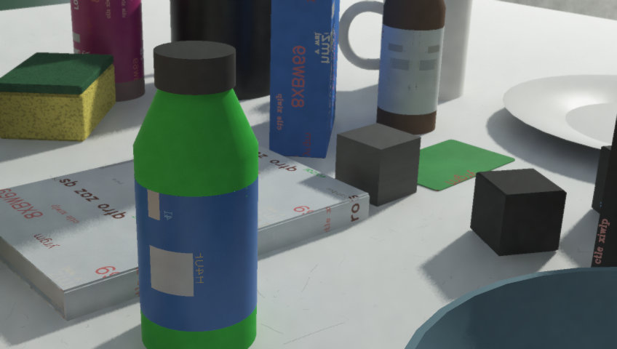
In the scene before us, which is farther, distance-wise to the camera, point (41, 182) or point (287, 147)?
point (287, 147)

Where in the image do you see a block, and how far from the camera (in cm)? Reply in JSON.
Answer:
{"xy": [378, 162], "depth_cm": 47.5}

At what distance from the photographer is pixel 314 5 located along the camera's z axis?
1.706 ft

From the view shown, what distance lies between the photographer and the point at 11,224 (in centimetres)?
41.3

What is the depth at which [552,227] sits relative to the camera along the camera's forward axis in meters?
0.43

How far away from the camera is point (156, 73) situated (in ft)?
1.00

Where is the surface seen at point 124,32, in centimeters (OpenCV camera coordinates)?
(-14.0, -10.8, 64.6)

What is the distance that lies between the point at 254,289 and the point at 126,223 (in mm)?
106

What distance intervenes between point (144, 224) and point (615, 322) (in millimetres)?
179

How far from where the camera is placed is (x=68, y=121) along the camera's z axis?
0.56 metres

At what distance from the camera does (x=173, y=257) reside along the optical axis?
12.42 inches

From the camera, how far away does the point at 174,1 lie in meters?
0.67

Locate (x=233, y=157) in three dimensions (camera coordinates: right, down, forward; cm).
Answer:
(-2.7, -0.6, 30.8)

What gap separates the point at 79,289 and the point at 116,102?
32.5 cm

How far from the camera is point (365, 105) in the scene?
67.3 cm

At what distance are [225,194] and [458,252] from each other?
0.542 ft

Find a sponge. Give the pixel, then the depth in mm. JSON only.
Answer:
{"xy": [56, 97], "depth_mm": 559}

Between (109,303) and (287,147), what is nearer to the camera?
(109,303)

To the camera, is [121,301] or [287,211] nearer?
[121,301]
